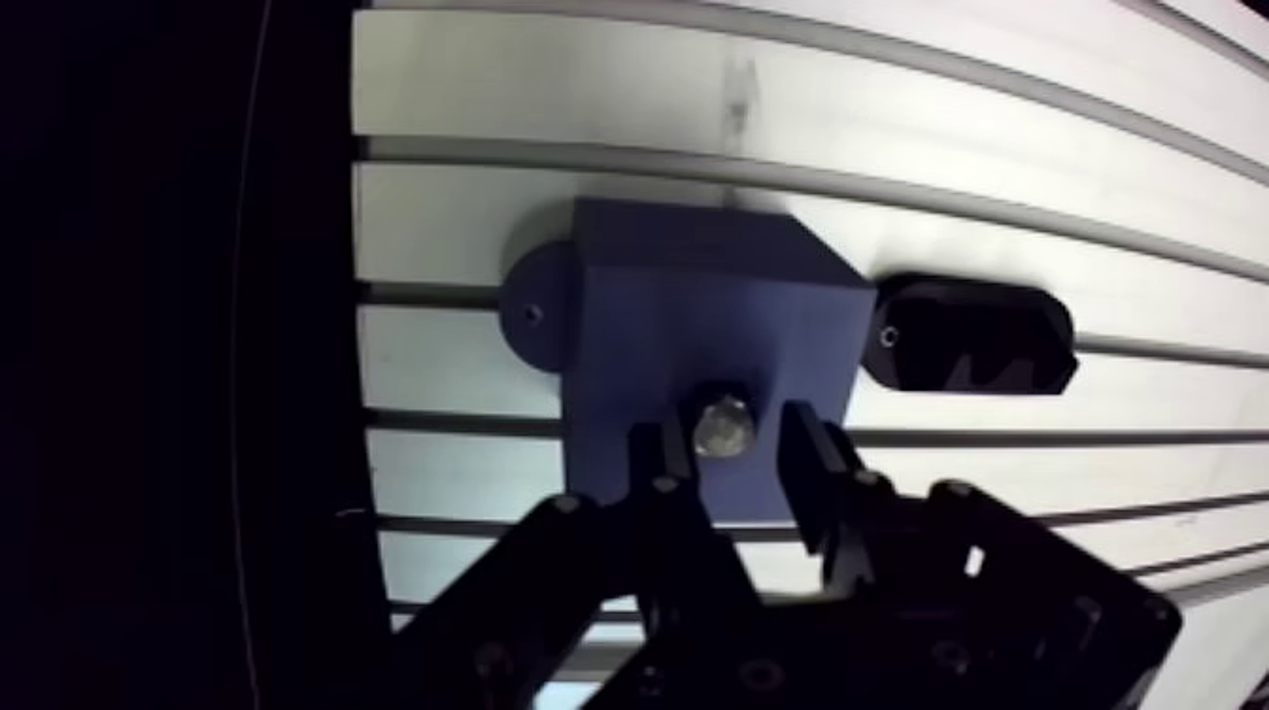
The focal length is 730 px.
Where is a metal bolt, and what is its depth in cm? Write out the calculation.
Position in the image: (724, 435)
Endpoints: (693, 426), (754, 426)
Size in pixels = 754 - 693 = 61 px
Physical size: about 1.5 cm
Depth = focal length * physical size / size in pixels = 730 * 1.5 / 61 = 18.0 cm
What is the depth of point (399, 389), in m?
0.256
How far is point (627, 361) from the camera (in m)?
0.174
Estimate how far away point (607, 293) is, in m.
0.167
